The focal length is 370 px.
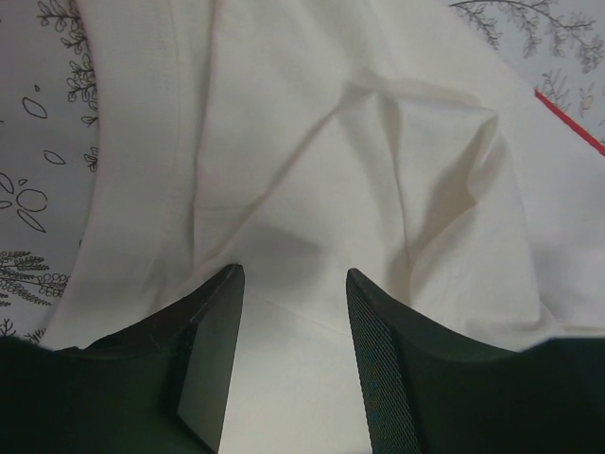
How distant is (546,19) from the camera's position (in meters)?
0.172

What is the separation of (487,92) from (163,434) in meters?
0.188

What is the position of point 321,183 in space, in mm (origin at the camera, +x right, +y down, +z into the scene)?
(11, -19, 151)

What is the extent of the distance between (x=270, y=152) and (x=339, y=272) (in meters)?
0.065

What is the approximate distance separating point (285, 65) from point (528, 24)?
12.2cm

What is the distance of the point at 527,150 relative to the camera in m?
0.204

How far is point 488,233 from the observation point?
6.88 inches

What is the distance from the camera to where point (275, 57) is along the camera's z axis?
13.0 cm

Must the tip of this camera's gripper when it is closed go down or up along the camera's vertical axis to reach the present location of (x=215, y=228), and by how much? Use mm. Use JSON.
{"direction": "up", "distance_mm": 19}

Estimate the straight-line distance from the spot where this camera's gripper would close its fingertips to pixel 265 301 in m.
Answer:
0.024

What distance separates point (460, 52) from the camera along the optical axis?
0.525 feet

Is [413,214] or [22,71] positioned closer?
[22,71]

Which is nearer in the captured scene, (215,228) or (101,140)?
(101,140)

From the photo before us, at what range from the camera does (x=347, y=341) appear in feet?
0.630

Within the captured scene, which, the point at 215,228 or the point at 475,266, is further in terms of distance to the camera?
the point at 475,266

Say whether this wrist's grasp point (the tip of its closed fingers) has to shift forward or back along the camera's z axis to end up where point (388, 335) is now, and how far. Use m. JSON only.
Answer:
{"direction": "back", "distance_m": 0.068}

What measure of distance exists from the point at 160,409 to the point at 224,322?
5.1cm

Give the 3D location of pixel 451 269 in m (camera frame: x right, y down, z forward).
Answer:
(0.074, 0.018, 0.176)

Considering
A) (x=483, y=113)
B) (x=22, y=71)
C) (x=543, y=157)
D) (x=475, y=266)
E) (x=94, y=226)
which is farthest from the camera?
(x=543, y=157)

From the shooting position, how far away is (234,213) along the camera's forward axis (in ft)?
0.481

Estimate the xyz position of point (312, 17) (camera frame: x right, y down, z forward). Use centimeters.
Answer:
(0.6, -7.5, 13.0)

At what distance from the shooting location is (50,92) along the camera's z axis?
0.109m

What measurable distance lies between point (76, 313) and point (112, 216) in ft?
0.139

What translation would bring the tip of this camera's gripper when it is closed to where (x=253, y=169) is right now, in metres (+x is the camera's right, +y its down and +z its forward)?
(-0.014, -0.041, -0.007)

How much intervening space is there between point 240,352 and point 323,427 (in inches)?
3.13

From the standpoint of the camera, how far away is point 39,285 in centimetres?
13.0

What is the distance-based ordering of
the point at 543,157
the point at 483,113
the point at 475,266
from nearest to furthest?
the point at 483,113 → the point at 475,266 → the point at 543,157
